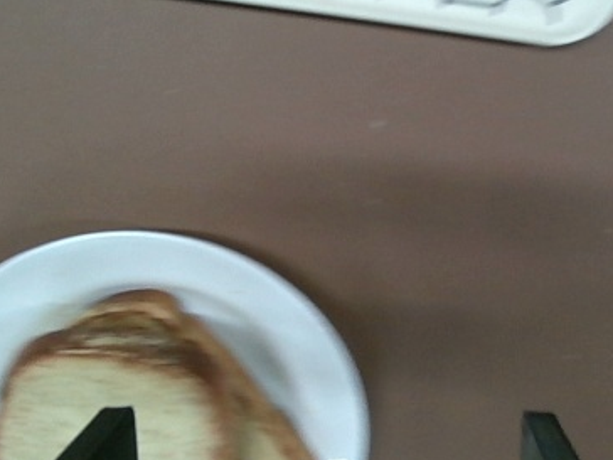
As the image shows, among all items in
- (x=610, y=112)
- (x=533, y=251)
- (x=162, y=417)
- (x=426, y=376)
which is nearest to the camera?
(x=162, y=417)

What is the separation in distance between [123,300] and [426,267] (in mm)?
156

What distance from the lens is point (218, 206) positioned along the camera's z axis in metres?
0.348

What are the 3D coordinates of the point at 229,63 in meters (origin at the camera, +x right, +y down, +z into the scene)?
(-0.038, -0.083, 0.326)

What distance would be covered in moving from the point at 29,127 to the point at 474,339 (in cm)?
26.1

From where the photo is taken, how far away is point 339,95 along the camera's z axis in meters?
0.328

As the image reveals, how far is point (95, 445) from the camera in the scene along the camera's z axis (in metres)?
0.138

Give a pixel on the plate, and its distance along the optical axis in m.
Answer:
(298, 347), 0.342 m

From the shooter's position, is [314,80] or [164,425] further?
[314,80]

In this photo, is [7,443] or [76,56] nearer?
[7,443]

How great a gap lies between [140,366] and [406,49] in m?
0.193

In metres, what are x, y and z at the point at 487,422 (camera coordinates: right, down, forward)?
(0.107, 0.113, 0.381)

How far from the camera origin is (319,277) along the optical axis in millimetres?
358

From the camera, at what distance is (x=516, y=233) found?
345 mm

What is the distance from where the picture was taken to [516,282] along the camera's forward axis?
0.354 meters

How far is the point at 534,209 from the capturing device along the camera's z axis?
0.341 metres

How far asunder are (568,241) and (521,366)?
0.078 m

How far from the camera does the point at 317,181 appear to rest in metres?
0.342
